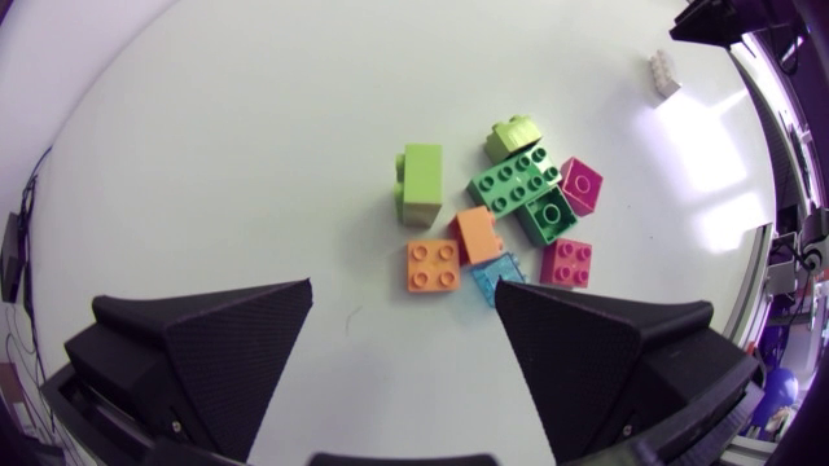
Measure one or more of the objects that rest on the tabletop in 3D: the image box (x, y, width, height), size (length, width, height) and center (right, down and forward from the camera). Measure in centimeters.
- light green toy brick: [394, 144, 49, 83], [3.4, 2.1, 6.3], [0.1, -2.2, 17.1] cm
- light green toy brick: [516, 186, 62, 61], [3.5, 3.1, 2.3], [9.1, -0.9, 19.2] cm
- light green toy brick: [484, 115, 57, 49], [3.3, 2.3, 3.1], [6.9, -6.2, 19.5] cm
- pink toy brick: [560, 158, 44, 58], [3.7, 3.5, 2.4], [12.0, -3.1, 19.6] cm

